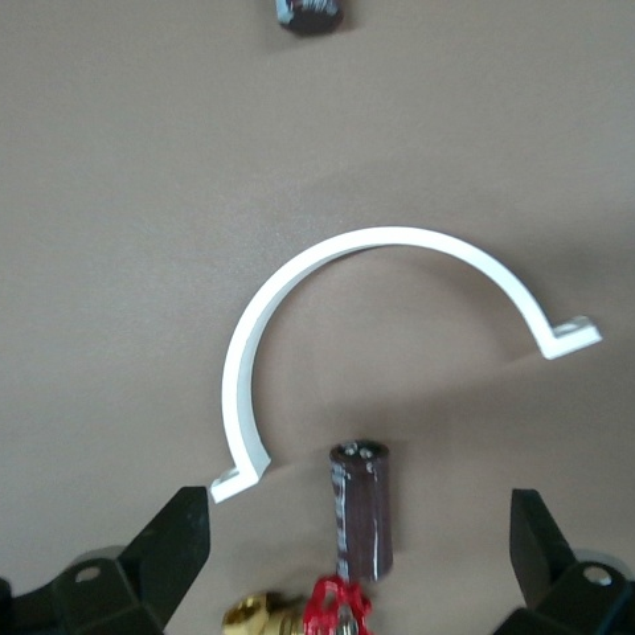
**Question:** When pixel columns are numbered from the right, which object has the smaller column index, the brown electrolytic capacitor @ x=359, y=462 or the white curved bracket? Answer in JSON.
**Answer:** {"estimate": "the white curved bracket"}

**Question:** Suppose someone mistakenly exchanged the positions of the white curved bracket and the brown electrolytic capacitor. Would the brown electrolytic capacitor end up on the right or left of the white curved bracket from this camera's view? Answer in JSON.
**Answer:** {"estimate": "right"}

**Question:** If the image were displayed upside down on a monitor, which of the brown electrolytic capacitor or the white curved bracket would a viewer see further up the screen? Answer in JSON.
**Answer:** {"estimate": "the brown electrolytic capacitor"}

